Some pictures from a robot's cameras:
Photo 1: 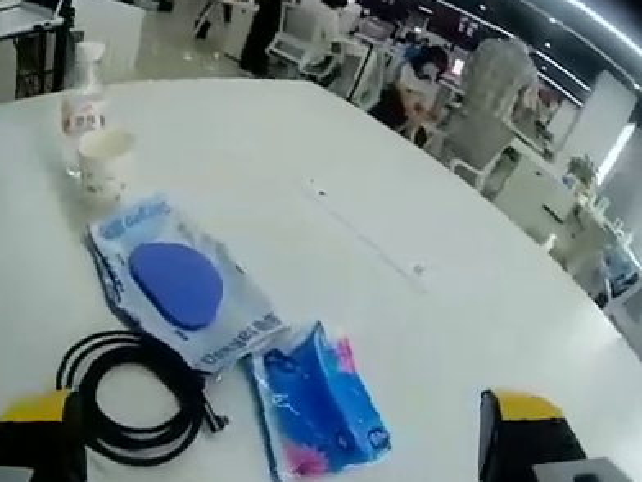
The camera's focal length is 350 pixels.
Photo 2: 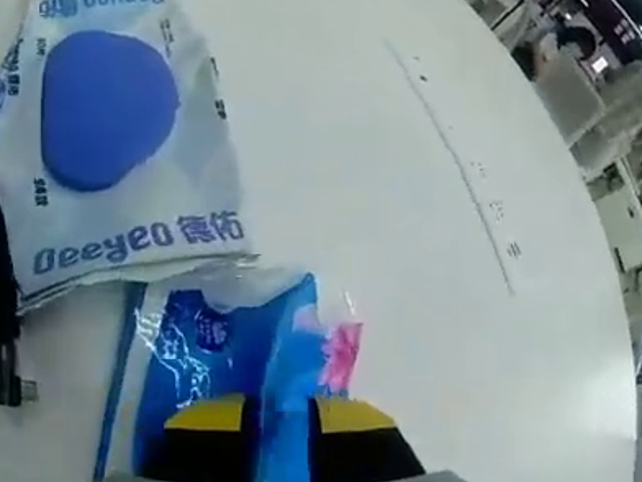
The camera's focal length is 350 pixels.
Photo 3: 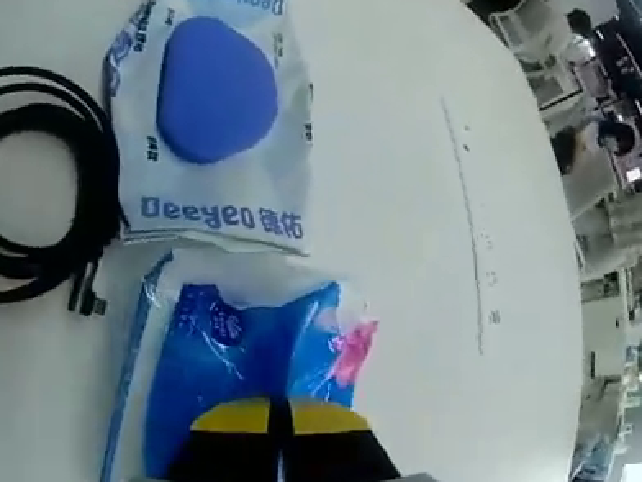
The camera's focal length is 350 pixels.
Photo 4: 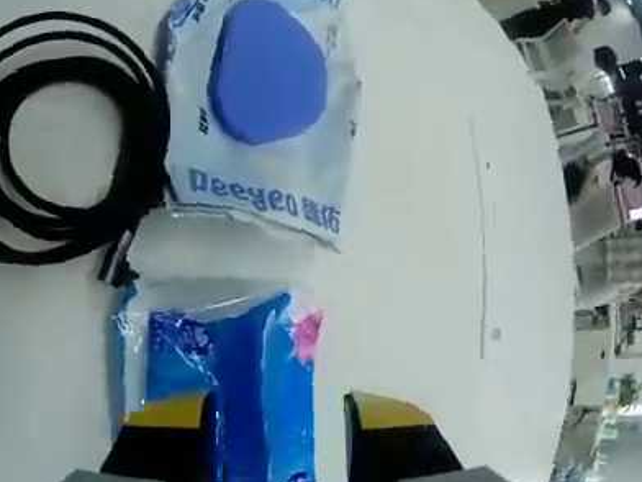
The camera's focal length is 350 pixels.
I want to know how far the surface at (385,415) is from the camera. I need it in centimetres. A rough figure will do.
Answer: around 9 cm
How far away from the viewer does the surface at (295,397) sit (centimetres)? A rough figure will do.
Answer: around 14 cm
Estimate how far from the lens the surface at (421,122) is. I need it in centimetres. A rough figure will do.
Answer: around 30 cm
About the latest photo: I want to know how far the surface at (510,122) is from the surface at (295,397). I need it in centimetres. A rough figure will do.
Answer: around 55 cm
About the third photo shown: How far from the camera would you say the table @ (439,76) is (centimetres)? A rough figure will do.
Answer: around 45 cm
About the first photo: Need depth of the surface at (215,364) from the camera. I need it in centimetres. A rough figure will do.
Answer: around 25 cm
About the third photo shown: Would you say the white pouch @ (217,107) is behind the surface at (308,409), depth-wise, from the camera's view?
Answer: yes
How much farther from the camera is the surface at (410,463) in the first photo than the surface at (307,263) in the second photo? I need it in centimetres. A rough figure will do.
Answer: 8 cm
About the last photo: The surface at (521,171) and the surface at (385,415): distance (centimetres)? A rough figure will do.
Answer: around 53 cm
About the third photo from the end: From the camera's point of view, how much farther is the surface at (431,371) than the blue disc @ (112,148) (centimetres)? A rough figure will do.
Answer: around 6 cm
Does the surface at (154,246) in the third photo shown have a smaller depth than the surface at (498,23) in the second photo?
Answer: yes
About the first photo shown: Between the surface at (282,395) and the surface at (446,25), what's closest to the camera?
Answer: the surface at (282,395)
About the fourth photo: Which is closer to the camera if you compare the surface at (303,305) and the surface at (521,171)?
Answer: the surface at (303,305)
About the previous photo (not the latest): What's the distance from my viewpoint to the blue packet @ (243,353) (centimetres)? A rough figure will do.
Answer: around 13 cm
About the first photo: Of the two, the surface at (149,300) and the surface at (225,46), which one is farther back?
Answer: the surface at (225,46)
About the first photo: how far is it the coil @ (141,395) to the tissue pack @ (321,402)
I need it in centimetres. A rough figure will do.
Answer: around 14 cm
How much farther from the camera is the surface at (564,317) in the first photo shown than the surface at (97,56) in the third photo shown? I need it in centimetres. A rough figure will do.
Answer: 44 cm
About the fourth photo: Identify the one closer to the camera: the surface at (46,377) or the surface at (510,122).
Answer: the surface at (46,377)
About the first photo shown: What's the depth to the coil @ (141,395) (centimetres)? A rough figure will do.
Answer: around 22 cm
